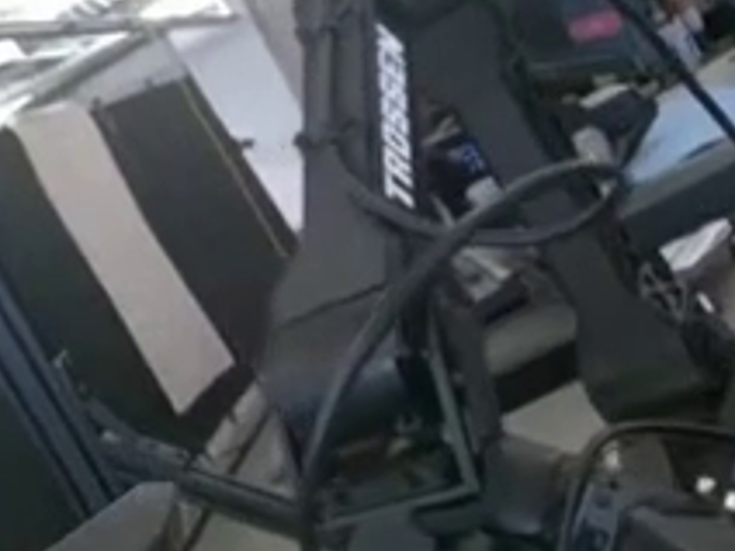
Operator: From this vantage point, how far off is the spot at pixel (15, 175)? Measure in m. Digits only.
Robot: 3.972
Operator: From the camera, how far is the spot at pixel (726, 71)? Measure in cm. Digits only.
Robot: 146.5
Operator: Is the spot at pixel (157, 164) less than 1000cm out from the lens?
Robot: Yes
